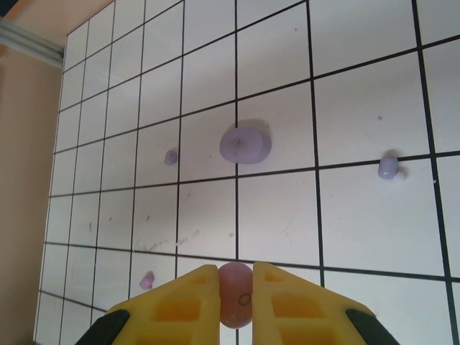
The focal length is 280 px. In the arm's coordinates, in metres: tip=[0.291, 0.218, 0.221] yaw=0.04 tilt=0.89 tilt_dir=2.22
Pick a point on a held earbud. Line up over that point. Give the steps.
Held earbud: pixel (235, 291)
Going straight down, the gripper lands at: (236, 280)
Offset right in the image: about 0.003 m
Offset up in the image: about -0.002 m
Image right, in the arm's axes = (cos(yaw), sin(yaw)) = (cos(0.04), sin(0.04)) = (0.999, 0.040)
Image up, in the arm's axes = (-sin(yaw), cos(yaw)) = (-0.040, 0.999)
Move = offset right * image right + offset up * image up = 0.003 * (0.999, 0.040) + (-0.002) * (-0.040, 0.999) = (0.003, -0.002) m
Goal = tip + move = (0.291, 0.218) + (0.003, -0.002) = (0.294, 0.216) m
Distance to move = sqrt(0.003^2 + (-0.002)^2) = 0.004 m
Lined up to begin with (within 0.02 m)? 0.004 < 0.02, so yes
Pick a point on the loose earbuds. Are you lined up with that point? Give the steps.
Loose earbuds: pixel (388, 167)
Going straight down, the gripper lands at: (236, 280)
Offset right in the image: about 0.028 m
Offset up in the image: about 0.073 m
Image right, in the arm's axes = (cos(yaw), sin(yaw)) = (cos(0.04), sin(0.04)) = (0.999, 0.040)
Image up, in the arm's axes = (-sin(yaw), cos(yaw)) = (-0.040, 0.999)
Move = offset right * image right + offset up * image up = 0.028 * (0.999, 0.040) + 0.073 * (-0.040, 0.999) = (0.025, 0.074) m
Goal = tip + move = (0.291, 0.218) + (0.025, 0.074) = (0.316, 0.292) m
Distance to move = sqrt(0.025^2 + 0.074^2) = 0.078 m
Lined up (within 0.02 m)? 0.078 >= 0.02, so no
